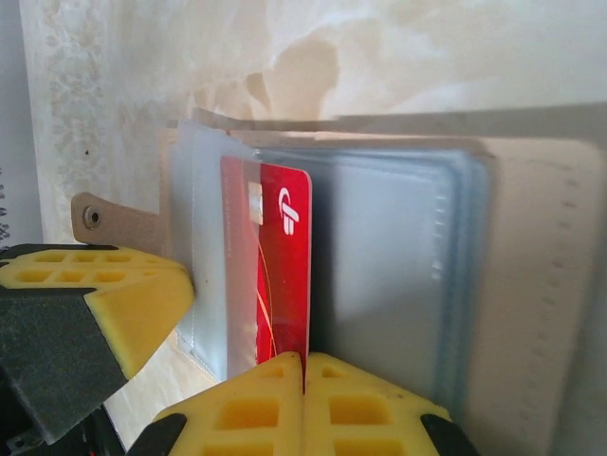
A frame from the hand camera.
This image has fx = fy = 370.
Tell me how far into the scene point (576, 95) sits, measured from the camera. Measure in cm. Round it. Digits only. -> 6
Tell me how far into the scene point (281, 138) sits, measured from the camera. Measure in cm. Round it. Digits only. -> 11
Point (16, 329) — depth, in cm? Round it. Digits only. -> 11
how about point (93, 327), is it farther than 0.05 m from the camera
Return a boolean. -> True
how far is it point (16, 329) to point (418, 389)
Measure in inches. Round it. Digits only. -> 5
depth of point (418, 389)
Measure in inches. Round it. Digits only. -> 3
